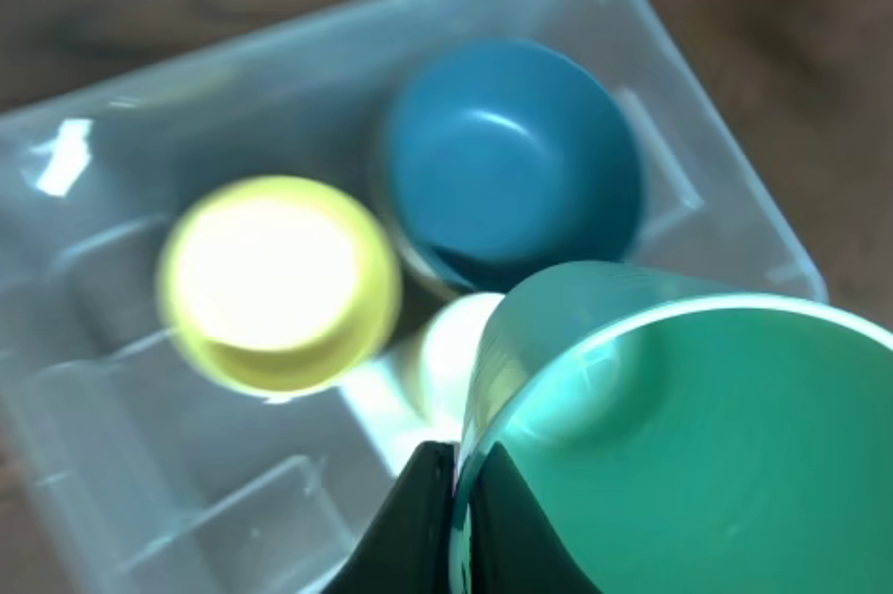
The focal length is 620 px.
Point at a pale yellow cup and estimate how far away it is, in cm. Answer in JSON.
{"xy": [277, 271], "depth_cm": 37.1}
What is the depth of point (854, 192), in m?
0.602
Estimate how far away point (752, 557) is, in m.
0.121
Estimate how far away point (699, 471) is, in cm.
14.3
